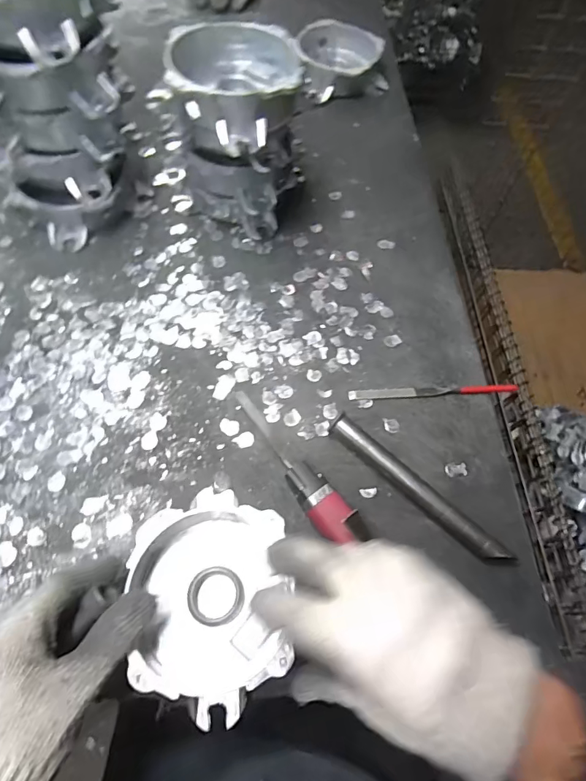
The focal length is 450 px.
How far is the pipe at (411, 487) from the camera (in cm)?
40.4
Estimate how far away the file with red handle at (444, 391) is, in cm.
45.5
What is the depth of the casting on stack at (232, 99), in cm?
44.0
